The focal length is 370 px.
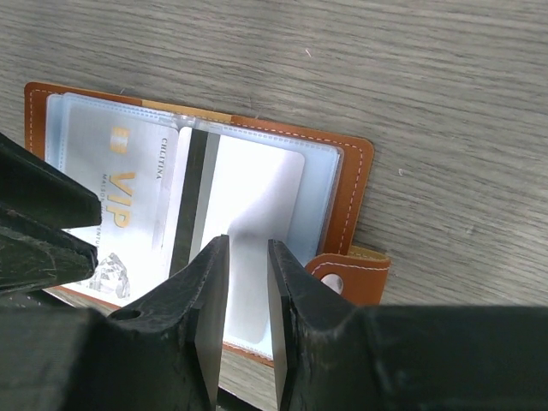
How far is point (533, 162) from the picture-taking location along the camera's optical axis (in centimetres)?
12.5

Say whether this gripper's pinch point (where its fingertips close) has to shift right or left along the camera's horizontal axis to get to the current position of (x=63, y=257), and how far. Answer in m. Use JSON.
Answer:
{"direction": "left", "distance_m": 0.057}

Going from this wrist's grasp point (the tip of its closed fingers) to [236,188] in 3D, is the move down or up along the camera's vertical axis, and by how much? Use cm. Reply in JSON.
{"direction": "up", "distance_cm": 2.4}

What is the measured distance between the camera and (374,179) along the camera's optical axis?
0.14 m

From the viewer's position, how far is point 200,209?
0.516 feet

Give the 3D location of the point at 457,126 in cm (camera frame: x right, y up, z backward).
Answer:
(6.3, 2.7, -13.1)

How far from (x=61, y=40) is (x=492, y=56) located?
0.626 feet

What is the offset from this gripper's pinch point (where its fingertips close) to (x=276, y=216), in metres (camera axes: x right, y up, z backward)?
(0.013, 0.013, 0.000)

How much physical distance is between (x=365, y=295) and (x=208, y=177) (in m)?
0.08

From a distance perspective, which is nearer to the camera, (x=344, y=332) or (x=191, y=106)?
(x=344, y=332)

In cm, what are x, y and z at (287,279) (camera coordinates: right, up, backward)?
(0.3, -2.0, -10.0)

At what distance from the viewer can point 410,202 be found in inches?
5.48

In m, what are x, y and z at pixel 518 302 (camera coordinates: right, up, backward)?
(0.085, -0.034, -0.133)

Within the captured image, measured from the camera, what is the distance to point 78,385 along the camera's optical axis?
0.03 m

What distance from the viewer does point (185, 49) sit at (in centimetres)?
15.9

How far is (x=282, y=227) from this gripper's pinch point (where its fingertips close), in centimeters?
1.7

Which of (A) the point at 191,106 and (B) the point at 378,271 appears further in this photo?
(A) the point at 191,106

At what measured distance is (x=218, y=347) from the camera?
12.6 cm

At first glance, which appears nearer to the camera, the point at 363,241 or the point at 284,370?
the point at 284,370

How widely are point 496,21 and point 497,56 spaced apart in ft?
0.04

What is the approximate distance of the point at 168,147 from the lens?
0.16 m

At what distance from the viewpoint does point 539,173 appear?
125mm

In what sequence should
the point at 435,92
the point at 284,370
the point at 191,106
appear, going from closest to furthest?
the point at 284,370 → the point at 435,92 → the point at 191,106

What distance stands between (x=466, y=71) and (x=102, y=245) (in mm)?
168

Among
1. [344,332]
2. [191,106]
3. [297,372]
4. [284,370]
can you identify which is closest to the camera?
[344,332]

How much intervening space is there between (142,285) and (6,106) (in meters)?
0.13
